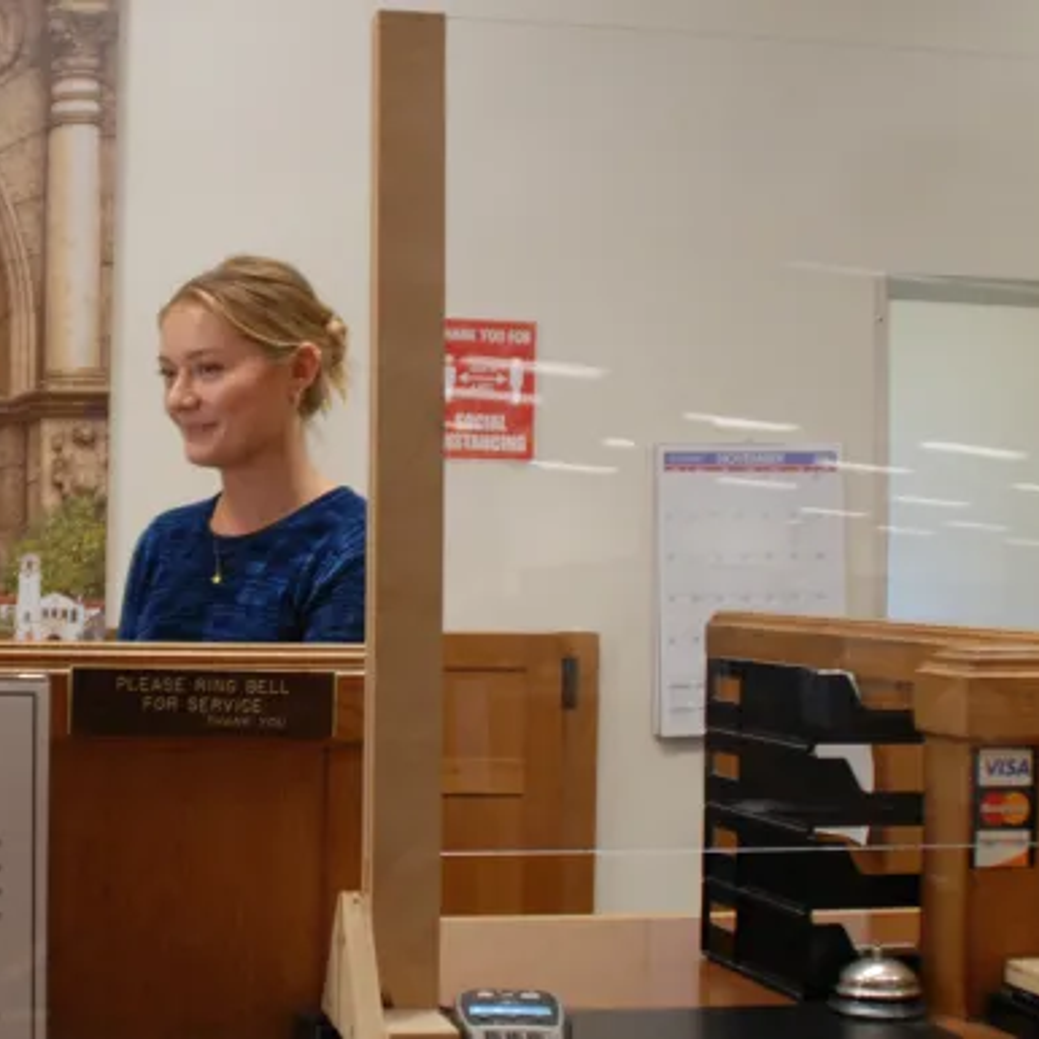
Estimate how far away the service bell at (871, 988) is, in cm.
122.5
